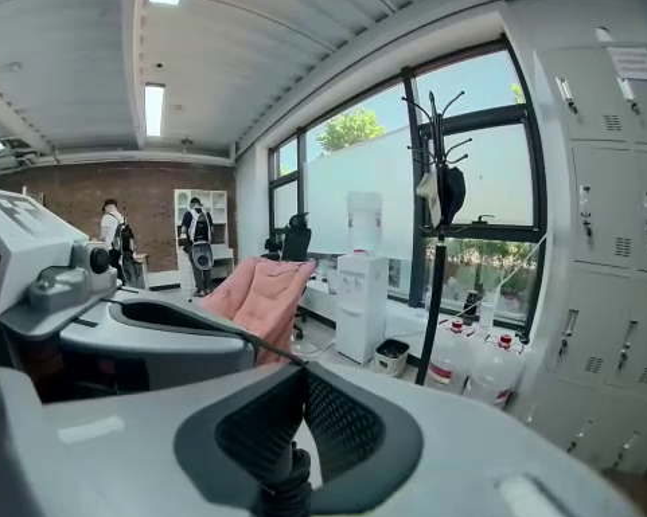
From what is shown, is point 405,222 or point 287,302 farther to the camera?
point 405,222

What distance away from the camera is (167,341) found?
76mm

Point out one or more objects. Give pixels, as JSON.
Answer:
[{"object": "coat rack", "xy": [439, 232]}]

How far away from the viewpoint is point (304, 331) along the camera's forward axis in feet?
6.51

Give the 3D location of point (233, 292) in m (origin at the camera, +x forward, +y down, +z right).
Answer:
(1.211, 0.215, -0.574)

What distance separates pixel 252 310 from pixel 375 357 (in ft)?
2.82

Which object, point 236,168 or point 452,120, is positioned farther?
point 236,168

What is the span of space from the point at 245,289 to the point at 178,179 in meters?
3.25

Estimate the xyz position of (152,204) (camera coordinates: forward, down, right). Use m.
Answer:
(2.830, -0.967, -2.983)

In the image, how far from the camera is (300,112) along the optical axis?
7.209 ft

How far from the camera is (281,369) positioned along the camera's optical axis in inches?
3.73

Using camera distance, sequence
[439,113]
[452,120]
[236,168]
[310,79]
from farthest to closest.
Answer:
[236,168] > [310,79] > [452,120] > [439,113]

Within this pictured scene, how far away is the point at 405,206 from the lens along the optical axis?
1710 mm

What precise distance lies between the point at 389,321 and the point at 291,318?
3.029ft

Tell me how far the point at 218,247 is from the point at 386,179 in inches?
121.93

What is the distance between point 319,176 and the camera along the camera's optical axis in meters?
2.48

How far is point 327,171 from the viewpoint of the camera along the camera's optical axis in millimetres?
2375

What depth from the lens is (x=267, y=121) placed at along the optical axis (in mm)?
2614
